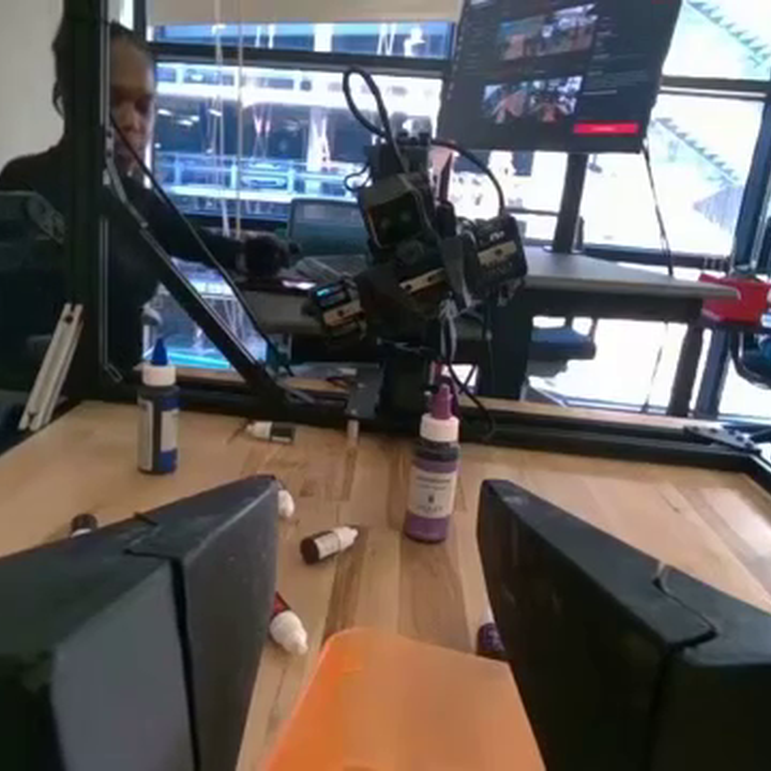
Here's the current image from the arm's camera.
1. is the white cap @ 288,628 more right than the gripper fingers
No
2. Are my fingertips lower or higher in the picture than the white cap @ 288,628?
Higher
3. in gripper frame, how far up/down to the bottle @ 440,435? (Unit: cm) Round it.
Down: 16 centimetres
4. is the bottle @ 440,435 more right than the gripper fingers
Yes
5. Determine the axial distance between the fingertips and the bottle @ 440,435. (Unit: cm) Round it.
Roughly 37 centimetres
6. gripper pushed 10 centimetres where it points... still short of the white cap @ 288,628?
Yes
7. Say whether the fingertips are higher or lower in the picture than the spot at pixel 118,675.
Higher
